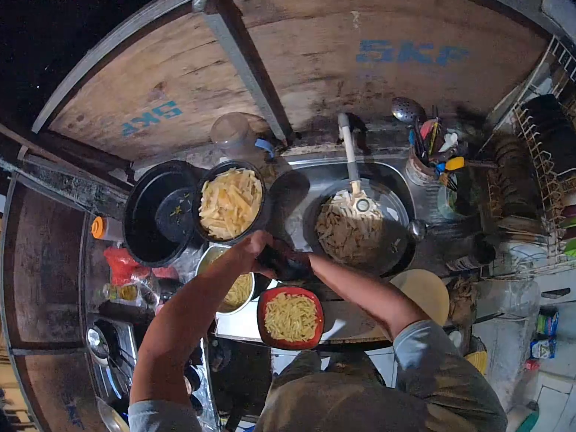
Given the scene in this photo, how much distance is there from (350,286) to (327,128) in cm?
53.1

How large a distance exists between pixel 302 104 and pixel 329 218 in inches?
14.10

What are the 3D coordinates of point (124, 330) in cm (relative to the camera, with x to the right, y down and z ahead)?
(-70.1, 46.9, 69.3)

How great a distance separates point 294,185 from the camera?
2.520ft

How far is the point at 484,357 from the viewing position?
570mm

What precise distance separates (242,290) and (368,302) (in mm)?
386

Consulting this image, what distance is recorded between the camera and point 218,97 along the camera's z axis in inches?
21.32

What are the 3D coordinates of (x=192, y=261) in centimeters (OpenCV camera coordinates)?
(-40.8, 18.9, 89.7)

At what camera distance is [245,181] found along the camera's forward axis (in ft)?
2.090

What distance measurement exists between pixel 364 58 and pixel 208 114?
452 mm

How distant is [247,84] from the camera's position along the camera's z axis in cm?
45.3

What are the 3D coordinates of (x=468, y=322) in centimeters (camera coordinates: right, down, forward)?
(54.3, 31.9, 47.4)

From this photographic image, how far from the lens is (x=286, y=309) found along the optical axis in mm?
585

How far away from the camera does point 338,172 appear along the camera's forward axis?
777 mm

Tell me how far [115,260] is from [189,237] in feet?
1.223

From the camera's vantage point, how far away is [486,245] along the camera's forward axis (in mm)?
496

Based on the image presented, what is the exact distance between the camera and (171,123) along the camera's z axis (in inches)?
24.73
